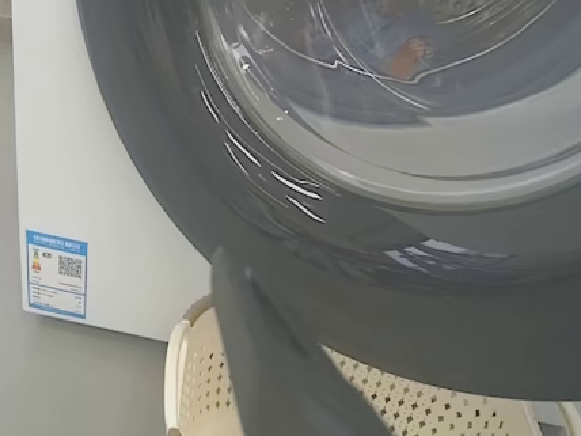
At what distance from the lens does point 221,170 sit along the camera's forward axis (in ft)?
1.815

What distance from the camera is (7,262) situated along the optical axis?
2.554ft

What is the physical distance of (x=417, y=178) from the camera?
22.57 inches

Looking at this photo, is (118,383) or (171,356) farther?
(118,383)

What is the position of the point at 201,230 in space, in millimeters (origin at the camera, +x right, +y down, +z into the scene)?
(-76, 11, 586)

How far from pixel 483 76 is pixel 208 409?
0.377 m

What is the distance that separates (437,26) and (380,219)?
6.00 inches

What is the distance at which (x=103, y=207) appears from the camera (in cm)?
61.9

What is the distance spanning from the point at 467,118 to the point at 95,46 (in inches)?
11.60

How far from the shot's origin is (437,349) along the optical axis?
55.7 cm

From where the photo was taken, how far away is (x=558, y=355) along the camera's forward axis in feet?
1.772

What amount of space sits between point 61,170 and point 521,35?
0.387 m

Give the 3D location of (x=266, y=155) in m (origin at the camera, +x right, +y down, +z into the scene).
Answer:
(-0.019, -0.050, 0.552)

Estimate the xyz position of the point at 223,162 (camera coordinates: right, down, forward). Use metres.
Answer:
(-0.054, -0.045, 0.550)

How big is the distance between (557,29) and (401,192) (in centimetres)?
15.6

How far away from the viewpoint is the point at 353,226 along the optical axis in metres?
0.574

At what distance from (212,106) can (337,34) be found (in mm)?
113

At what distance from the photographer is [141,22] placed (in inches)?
19.56

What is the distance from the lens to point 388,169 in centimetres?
58.0
